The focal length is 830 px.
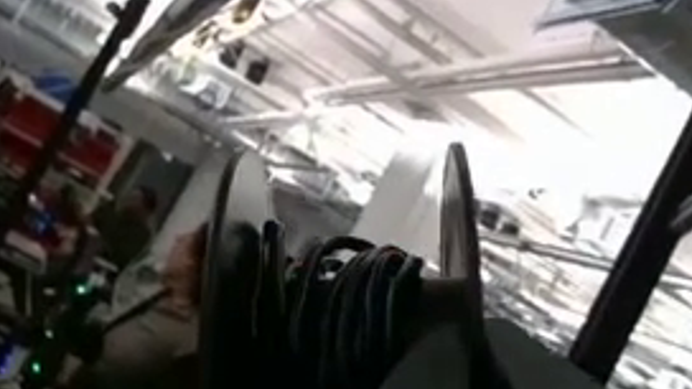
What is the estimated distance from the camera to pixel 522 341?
9.4 cm

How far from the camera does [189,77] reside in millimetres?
5543

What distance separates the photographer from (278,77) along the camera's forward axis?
5.682 metres

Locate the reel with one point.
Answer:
(324, 347)

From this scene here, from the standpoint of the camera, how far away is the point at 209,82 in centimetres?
558.3

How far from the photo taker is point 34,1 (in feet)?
18.202

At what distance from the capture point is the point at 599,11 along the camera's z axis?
291.6cm

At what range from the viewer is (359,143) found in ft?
18.956

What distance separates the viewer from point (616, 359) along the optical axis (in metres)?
0.724
